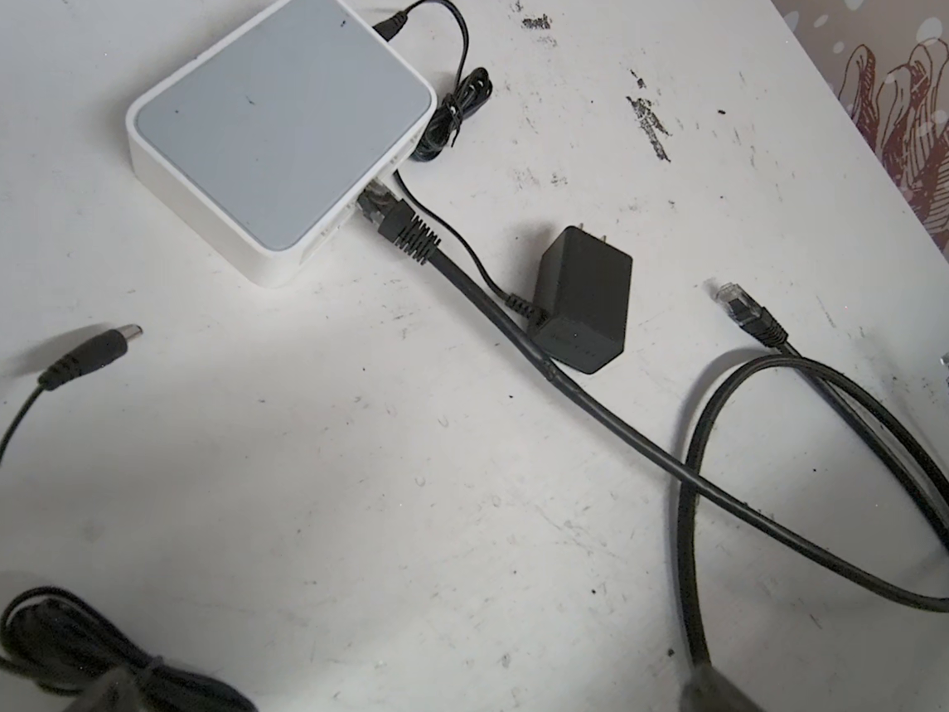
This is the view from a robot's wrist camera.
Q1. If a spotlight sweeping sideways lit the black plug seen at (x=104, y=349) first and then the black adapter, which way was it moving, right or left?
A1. right

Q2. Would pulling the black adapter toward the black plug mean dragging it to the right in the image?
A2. no

